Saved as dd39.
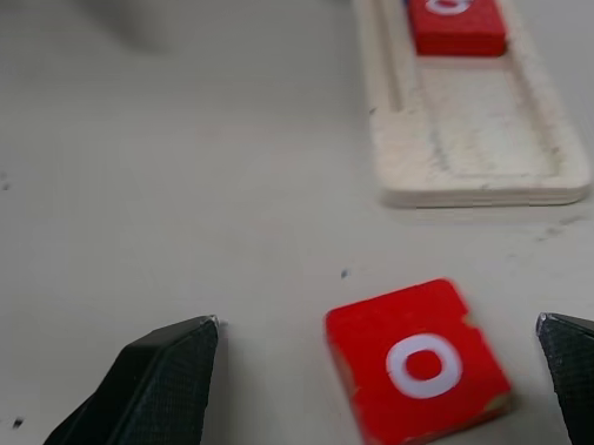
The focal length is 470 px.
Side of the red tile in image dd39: right.
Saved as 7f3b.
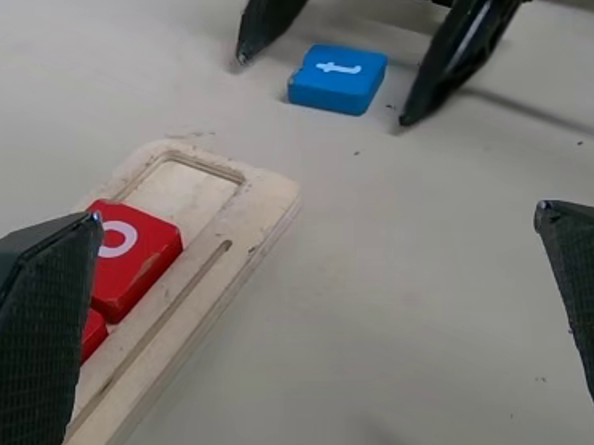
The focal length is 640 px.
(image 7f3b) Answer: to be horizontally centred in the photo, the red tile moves right.
